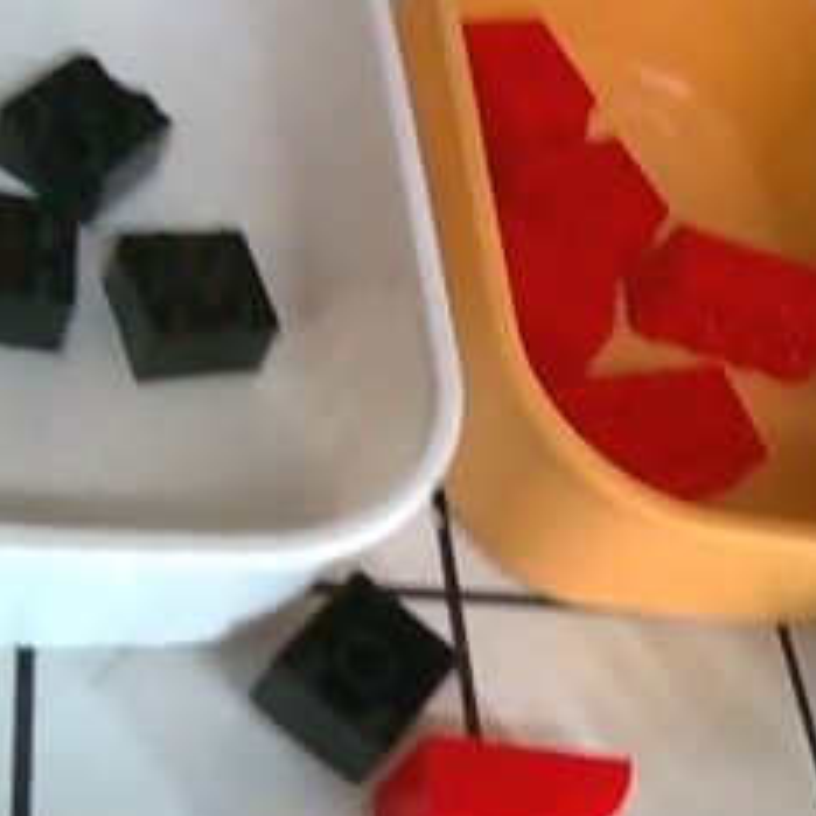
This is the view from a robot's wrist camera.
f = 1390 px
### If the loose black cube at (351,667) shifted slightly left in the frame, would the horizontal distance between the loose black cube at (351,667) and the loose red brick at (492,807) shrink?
no

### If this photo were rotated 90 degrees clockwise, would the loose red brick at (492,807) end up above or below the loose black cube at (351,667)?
below

